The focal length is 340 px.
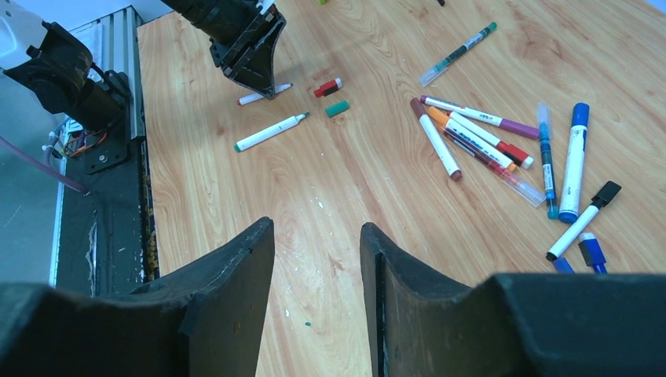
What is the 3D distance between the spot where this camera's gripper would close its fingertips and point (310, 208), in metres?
0.252

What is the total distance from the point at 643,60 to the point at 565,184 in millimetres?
206

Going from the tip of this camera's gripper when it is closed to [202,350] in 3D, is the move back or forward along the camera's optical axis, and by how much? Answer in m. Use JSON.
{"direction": "back", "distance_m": 0.082}

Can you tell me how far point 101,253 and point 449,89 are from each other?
19.63 inches

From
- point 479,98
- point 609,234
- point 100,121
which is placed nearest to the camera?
point 609,234

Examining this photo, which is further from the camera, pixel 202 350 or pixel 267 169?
pixel 267 169

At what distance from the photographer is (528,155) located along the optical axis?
36.2cm

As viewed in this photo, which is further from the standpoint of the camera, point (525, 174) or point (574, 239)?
point (525, 174)

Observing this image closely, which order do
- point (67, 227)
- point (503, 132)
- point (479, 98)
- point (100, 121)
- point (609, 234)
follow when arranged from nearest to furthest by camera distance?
point (609, 234)
point (503, 132)
point (479, 98)
point (67, 227)
point (100, 121)

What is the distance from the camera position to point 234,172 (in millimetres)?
448

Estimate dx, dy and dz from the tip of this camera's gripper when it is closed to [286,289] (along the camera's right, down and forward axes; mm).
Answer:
(-41, 93, 214)

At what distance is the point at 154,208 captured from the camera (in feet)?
1.471

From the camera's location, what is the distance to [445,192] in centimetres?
37.6

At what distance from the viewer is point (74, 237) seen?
450 mm

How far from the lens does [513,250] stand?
333 millimetres

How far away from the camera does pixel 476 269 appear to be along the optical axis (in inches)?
13.11

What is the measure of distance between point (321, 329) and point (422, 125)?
0.262 metres

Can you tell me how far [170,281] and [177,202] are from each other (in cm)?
39.9

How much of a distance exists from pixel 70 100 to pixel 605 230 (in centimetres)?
64.8

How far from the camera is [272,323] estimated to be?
0.349 metres

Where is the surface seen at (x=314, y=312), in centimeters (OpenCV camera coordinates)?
(-1.5, 12.9, 34.7)

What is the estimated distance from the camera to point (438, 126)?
1.356 ft

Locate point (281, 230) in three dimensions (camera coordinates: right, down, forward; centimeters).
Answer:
(-5.6, 5.1, 39.5)

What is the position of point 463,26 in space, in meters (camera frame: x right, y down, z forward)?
(0.193, -0.231, 0.482)

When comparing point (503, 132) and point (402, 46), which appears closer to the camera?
point (503, 132)

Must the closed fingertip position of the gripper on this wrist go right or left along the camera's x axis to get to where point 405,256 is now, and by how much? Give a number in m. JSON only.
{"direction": "right", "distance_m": 0.029}

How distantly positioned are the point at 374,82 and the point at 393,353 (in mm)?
436
